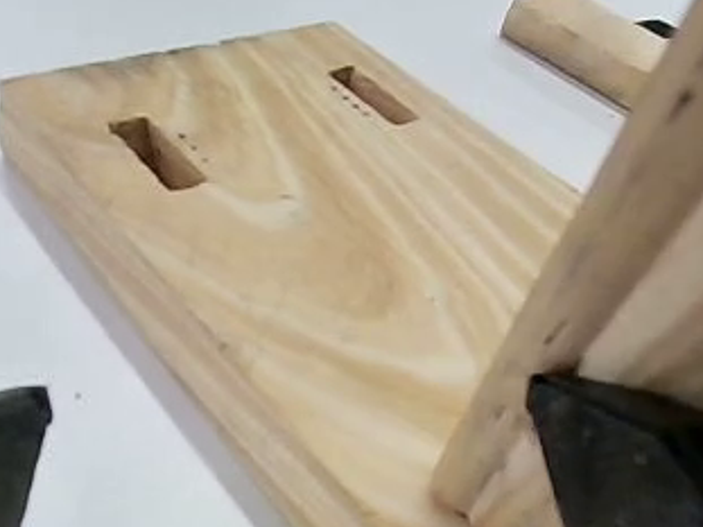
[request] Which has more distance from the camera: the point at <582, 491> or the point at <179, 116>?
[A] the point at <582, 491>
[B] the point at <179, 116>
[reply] [B]
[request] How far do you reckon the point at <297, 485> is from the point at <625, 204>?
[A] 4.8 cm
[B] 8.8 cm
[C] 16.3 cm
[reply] [B]
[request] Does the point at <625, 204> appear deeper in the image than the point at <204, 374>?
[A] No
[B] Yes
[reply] [A]
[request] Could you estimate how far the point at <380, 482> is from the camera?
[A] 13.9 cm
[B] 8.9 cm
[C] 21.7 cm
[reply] [A]
